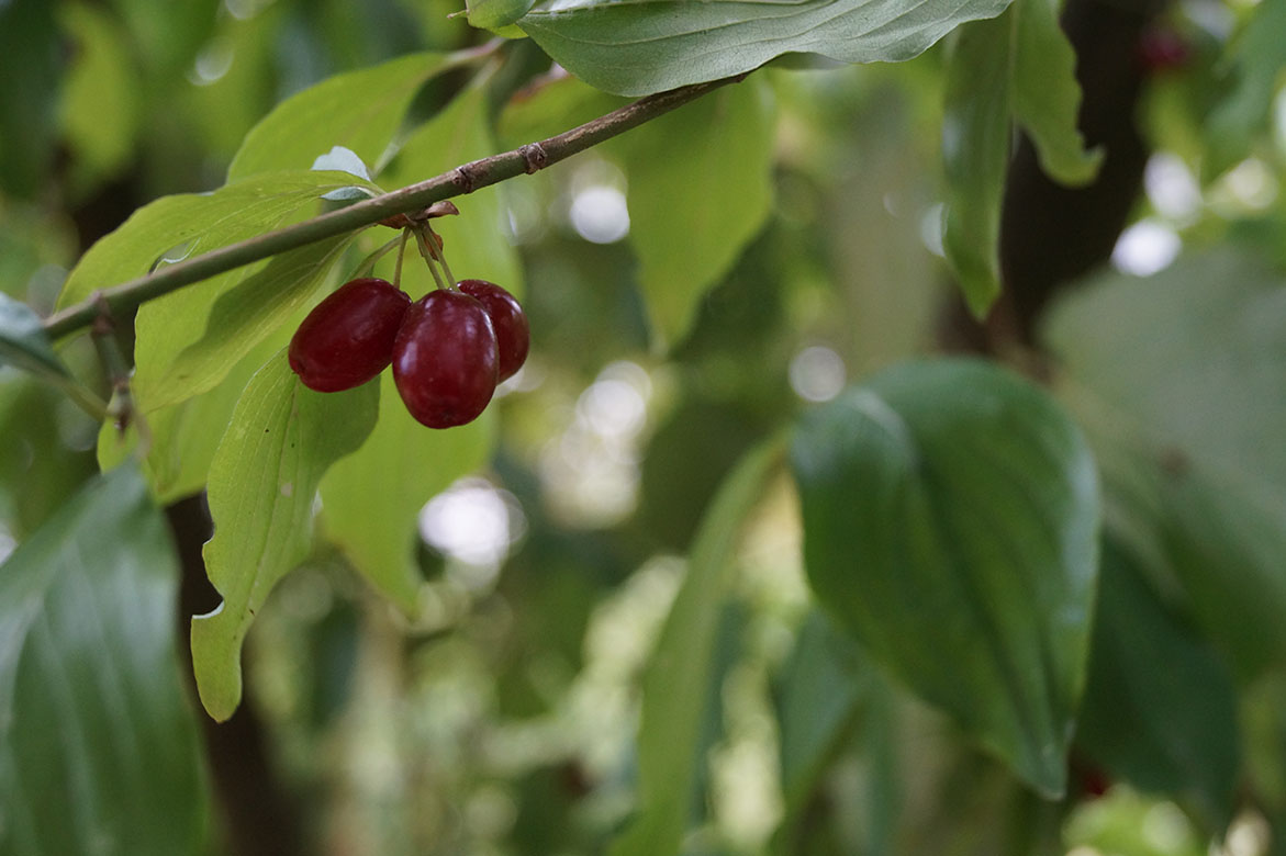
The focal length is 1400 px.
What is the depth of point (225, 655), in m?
0.167
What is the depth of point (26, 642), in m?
0.216
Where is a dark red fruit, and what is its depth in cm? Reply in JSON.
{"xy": [445, 359], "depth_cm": 16.3}
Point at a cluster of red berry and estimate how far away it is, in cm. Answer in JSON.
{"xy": [415, 345], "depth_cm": 16.5}
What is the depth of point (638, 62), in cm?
16.0
